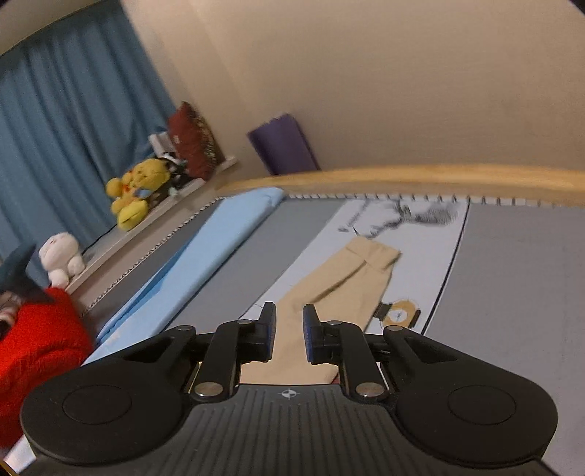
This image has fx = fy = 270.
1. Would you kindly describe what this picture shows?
A black two-jawed gripper is in front of a grey surface with a beige cloth-like item on it, with a yellow plush toy, other soft items and a blue curtain in the background.
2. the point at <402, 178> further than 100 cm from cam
Nope
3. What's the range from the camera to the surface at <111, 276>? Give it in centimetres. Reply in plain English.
98.7 cm, roughly.
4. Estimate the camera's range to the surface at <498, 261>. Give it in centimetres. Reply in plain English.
That's 32.5 cm.
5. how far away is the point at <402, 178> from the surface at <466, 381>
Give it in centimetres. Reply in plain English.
About 59.1 cm, straight-line.
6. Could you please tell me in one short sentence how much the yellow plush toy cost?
I'm afraid the photo can't show what the toy cost.
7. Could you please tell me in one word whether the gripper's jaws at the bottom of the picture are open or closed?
Open
